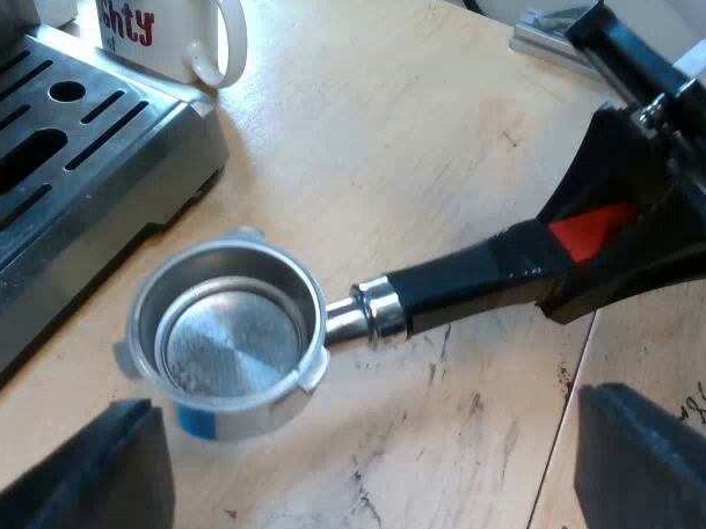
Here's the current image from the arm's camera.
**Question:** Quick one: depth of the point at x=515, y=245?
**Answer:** 26cm

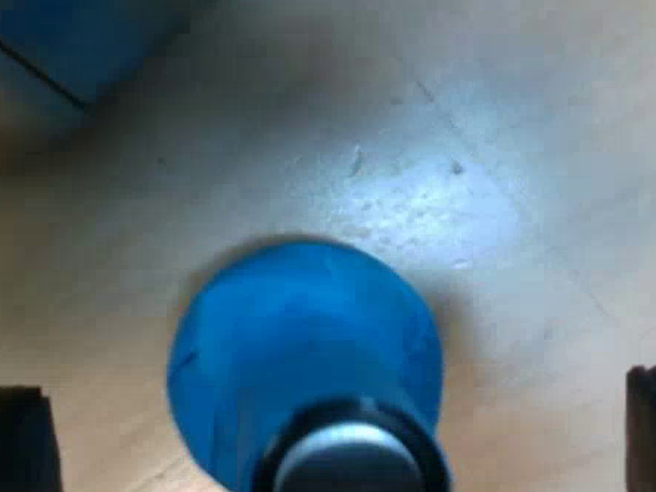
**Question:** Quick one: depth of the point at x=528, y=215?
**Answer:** 17cm

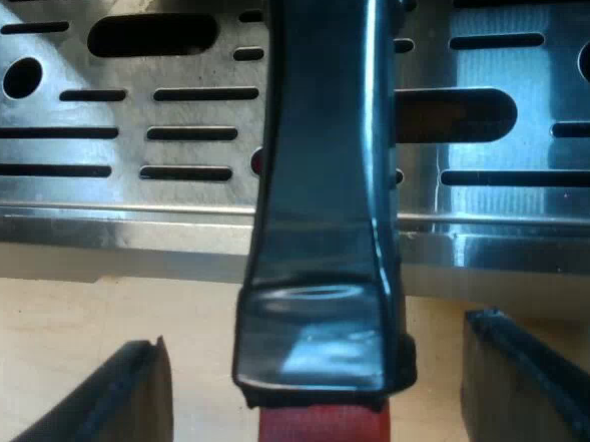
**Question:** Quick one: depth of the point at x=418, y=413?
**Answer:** 23cm

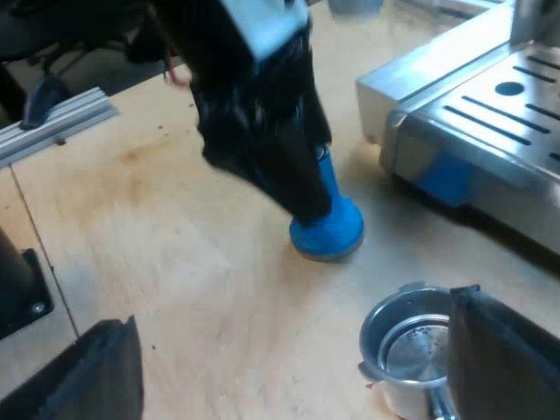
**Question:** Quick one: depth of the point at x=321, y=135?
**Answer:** 36cm

